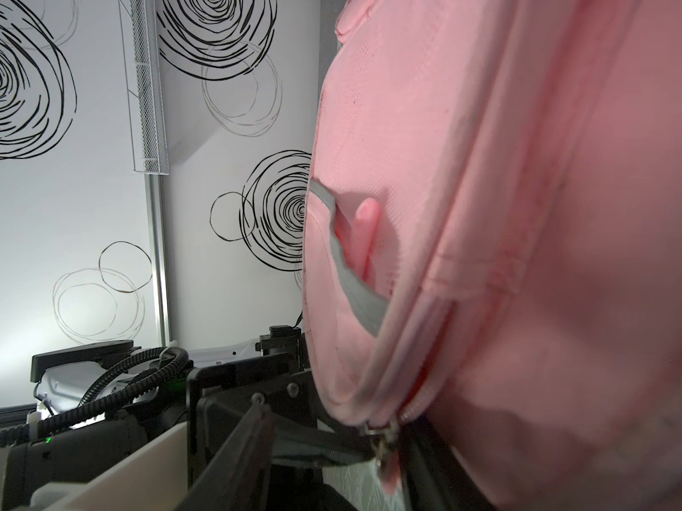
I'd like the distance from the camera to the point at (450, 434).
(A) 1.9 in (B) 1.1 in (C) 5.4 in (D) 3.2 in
(D)
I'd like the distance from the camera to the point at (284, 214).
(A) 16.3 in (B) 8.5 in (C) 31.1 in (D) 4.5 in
(C)
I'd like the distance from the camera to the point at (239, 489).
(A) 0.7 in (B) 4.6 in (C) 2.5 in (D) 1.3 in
(C)
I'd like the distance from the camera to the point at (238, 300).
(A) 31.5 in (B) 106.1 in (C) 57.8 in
(A)
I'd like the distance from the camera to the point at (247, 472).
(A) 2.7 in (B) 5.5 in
(A)
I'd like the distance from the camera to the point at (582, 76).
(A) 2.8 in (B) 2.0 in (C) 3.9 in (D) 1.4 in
(B)
